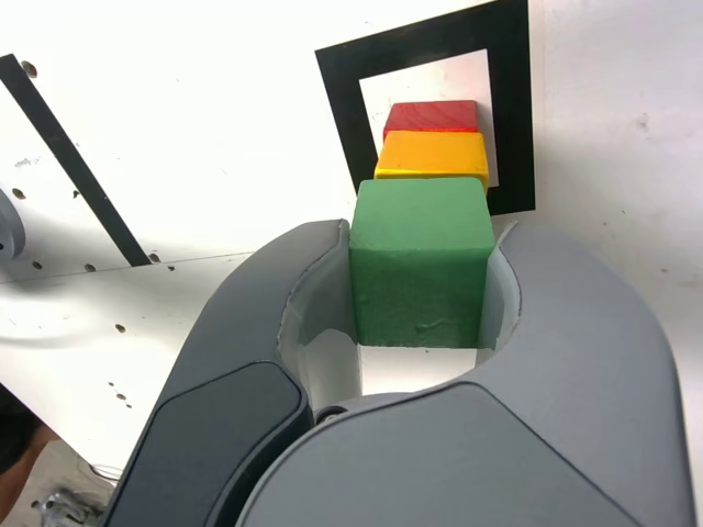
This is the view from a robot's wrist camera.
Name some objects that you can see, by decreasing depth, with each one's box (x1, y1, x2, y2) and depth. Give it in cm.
1. red block: [383, 101, 478, 139], 19.5 cm
2. yellow block: [375, 131, 489, 192], 16.5 cm

